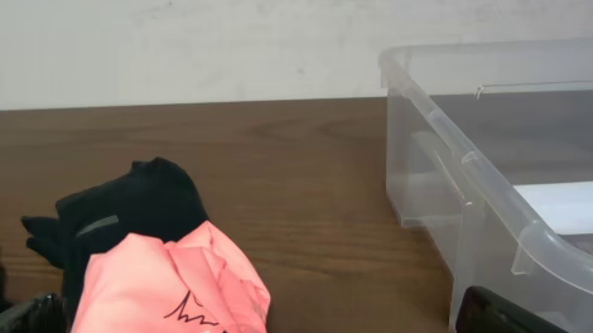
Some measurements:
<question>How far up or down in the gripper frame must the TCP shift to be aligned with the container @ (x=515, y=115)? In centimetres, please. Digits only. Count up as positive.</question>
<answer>-5.5</answer>
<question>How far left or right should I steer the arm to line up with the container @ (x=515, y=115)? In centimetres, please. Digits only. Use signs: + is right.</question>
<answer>+25.0</answer>
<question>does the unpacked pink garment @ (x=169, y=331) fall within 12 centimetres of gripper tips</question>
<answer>no</answer>
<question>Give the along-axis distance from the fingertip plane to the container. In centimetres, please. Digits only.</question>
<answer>29.9</answer>
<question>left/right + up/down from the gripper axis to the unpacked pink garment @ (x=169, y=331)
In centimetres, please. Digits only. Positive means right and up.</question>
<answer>(-4.6, -11.1)</answer>
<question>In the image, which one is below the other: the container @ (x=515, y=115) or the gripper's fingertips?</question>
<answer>the gripper's fingertips</answer>
